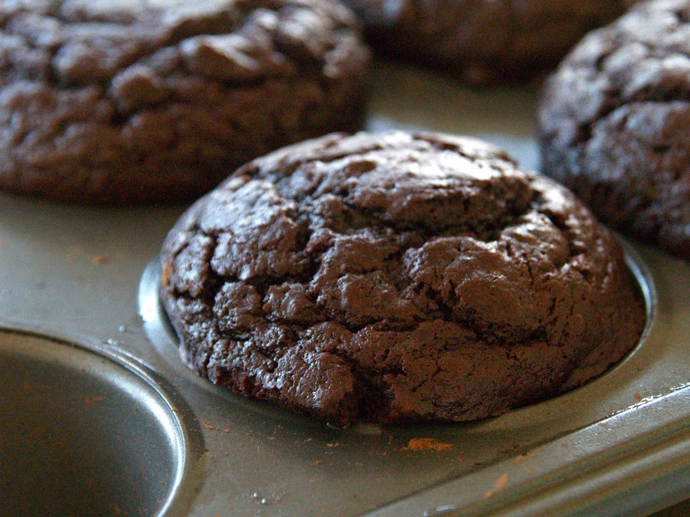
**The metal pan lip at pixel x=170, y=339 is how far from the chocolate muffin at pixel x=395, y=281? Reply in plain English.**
I'd say 3.5 cm.

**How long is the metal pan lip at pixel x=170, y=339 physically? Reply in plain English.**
That's around 7.5 cm.

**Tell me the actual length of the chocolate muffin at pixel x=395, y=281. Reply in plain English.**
I'd guess 6.5 cm.

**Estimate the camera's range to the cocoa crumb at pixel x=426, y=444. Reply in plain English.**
13.6 cm, roughly.

